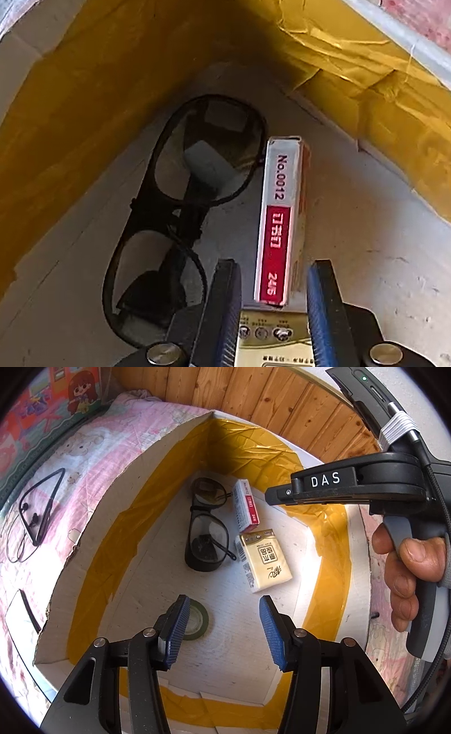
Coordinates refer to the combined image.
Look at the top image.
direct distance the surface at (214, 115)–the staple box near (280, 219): 8 centimetres
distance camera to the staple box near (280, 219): 17 centimetres
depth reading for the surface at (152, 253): 22 centimetres
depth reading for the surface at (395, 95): 13 centimetres
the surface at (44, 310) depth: 24 centimetres
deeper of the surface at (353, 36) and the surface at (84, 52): the surface at (84, 52)
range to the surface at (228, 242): 21 centimetres
